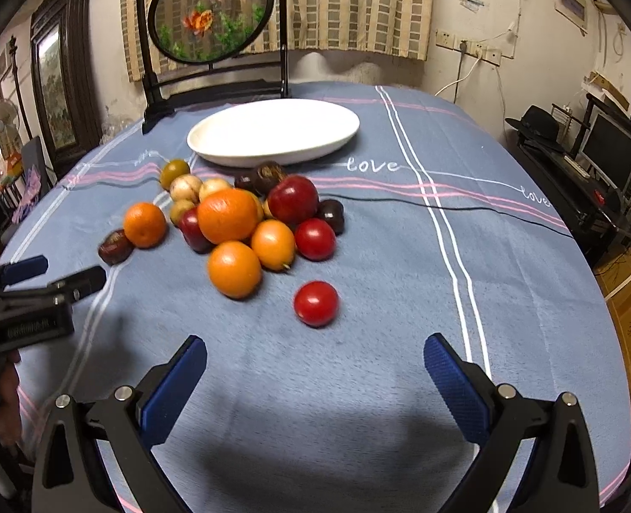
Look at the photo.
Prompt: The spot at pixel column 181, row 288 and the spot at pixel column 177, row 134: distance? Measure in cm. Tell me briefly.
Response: Somewhere around 38.4 centimeters.

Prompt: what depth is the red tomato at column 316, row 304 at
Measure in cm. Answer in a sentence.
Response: The red tomato at column 316, row 304 sits about 16.0 centimeters away.

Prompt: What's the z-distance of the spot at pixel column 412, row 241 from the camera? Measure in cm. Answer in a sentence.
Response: It's 22.0 centimeters away.

